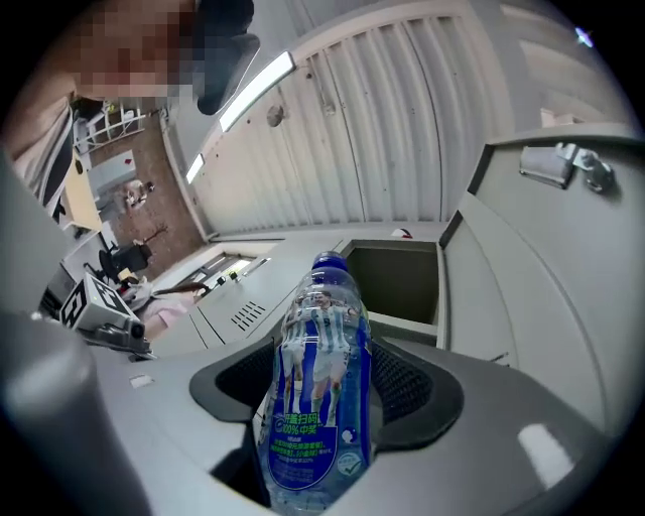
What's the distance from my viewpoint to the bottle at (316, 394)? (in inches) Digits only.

2.3

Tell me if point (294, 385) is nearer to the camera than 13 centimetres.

Yes

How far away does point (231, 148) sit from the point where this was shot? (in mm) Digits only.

1888

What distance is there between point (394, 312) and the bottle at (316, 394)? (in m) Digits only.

0.500

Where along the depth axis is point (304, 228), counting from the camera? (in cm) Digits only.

189.3

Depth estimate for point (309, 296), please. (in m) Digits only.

0.096

